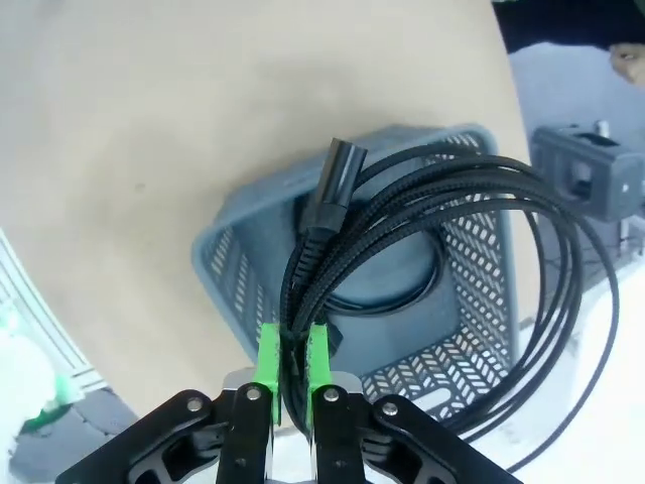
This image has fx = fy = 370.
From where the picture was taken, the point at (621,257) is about 157.4 centimeters away.
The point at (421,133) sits 24.6 centimeters from the camera.
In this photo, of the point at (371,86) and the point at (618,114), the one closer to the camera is the point at (371,86).
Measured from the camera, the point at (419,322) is 43.6 centimeters away.
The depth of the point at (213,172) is 32.9 centimeters.
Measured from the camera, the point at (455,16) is 30.2 centimeters away.
